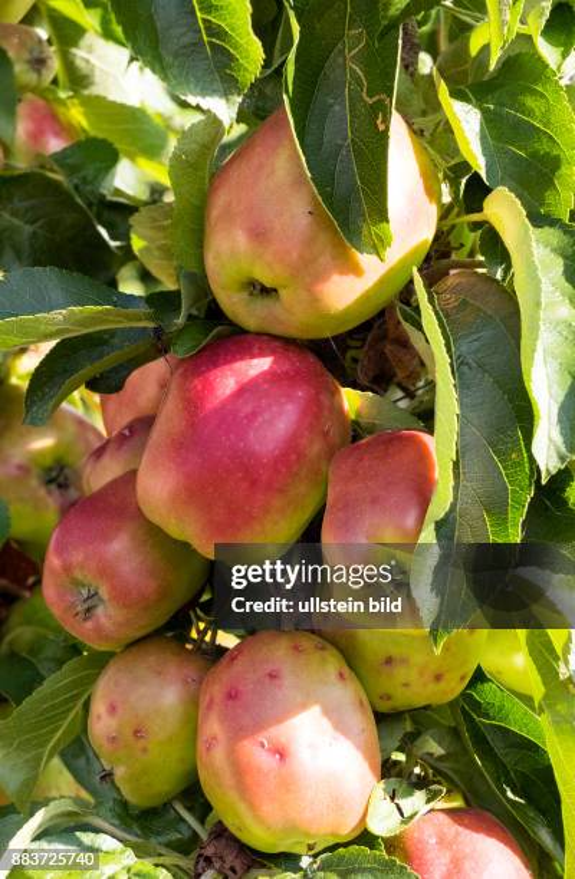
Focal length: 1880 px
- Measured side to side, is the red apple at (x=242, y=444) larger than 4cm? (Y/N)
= Y.
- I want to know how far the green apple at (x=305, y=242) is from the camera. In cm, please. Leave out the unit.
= 58.5
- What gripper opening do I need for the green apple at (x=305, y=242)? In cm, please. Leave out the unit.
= 7.5
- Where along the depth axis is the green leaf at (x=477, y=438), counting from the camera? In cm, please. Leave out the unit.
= 58.1
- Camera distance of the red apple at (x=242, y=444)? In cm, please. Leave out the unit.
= 59.1
